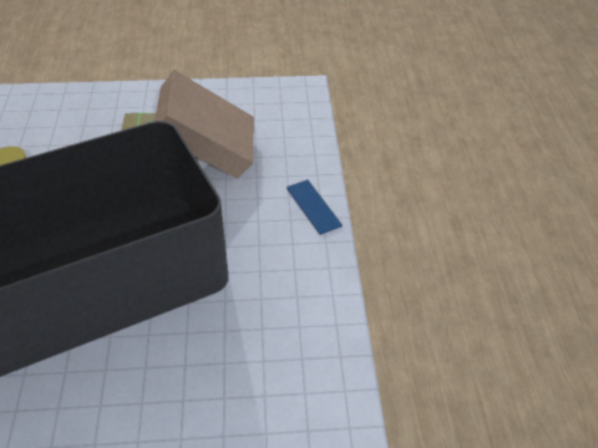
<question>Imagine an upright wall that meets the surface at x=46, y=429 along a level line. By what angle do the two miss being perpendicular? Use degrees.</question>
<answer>0</answer>
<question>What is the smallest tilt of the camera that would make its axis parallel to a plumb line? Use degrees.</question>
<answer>43</answer>
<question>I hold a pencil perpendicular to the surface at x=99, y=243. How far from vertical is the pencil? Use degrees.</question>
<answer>0</answer>
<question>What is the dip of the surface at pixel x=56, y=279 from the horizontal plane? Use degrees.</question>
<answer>90</answer>
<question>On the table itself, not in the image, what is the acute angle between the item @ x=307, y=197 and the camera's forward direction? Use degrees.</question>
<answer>28</answer>
